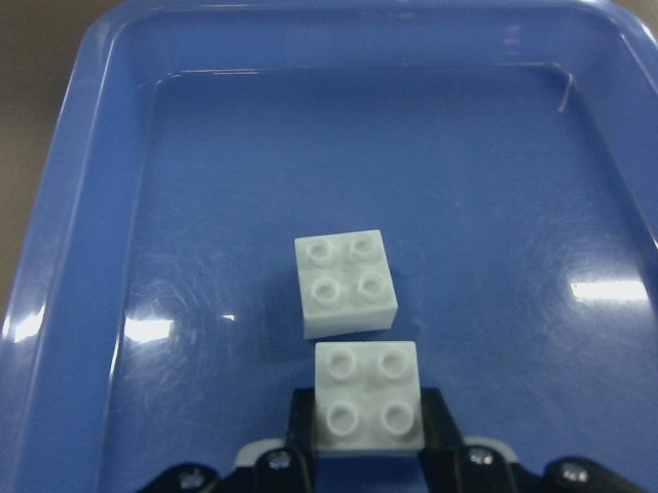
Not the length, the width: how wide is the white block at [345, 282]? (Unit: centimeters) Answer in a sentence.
The real width of the white block at [345, 282] is roughly 3.2 centimeters.

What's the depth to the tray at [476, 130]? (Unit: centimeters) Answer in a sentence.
The camera sees the tray at [476, 130] at a depth of 23.1 centimeters.

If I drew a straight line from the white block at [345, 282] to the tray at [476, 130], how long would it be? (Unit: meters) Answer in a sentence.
A straight line from the white block at [345, 282] to the tray at [476, 130] would be 0.116 meters long.

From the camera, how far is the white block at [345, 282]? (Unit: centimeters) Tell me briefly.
The white block at [345, 282] sits 16.5 centimeters from the camera.

